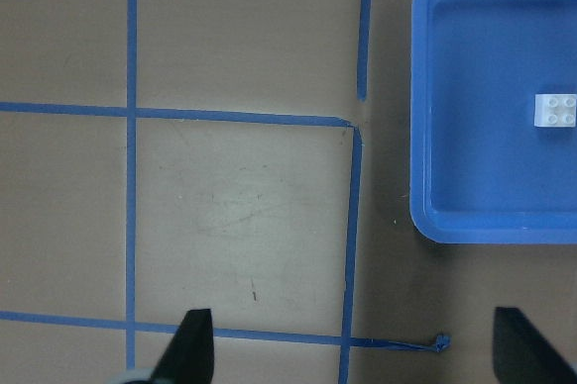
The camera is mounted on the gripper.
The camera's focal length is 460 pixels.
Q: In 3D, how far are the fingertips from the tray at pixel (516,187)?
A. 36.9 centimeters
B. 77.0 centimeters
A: A
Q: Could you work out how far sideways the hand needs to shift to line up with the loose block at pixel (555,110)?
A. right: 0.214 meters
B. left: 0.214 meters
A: A
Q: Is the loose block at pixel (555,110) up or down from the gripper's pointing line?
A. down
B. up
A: B
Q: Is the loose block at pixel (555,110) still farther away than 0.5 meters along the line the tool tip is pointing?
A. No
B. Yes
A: A
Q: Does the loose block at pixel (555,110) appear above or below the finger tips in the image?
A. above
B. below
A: A
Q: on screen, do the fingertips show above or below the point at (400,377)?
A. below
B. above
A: B
